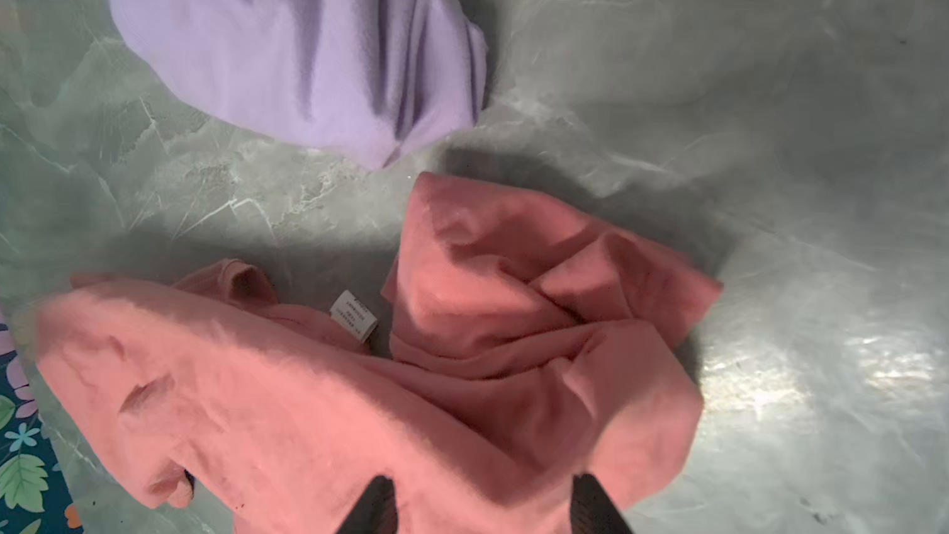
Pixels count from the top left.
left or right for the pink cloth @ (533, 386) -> right
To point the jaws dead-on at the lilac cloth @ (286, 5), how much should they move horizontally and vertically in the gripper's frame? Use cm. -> left 5.6 cm, then up 9.3 cm
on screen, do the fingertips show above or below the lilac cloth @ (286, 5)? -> below
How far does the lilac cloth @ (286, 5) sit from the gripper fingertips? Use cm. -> 13.7 cm
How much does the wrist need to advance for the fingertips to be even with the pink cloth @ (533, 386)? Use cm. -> 5.1 cm
